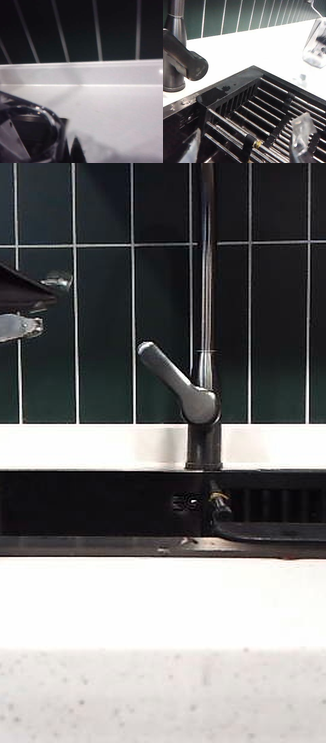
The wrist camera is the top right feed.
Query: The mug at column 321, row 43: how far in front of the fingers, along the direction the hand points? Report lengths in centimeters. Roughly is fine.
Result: 32 centimetres
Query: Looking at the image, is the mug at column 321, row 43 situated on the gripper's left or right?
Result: Right
